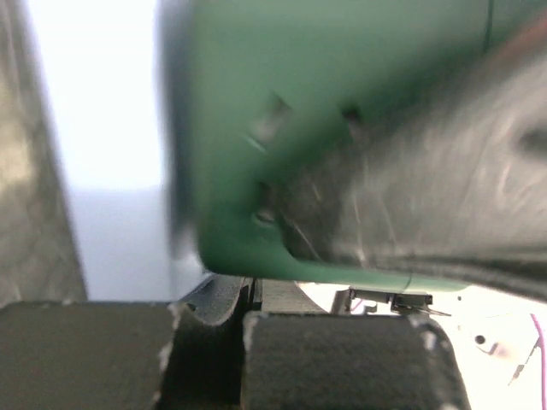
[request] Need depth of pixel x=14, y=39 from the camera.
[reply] ~0.073 m
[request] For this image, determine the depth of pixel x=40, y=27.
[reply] ~0.077 m
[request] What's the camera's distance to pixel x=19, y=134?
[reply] ~0.076 m
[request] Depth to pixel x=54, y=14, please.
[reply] ~0.079 m
